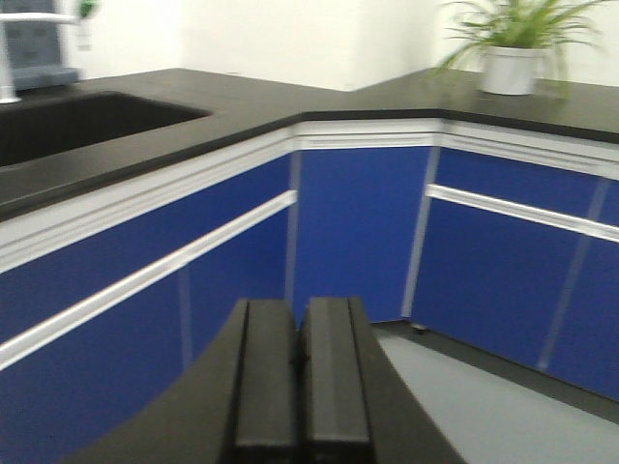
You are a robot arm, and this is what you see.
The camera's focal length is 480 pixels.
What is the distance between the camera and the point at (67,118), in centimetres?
Approx. 117 cm.
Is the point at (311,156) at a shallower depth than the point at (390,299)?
Yes.
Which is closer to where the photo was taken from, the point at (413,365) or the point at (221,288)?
The point at (221,288).
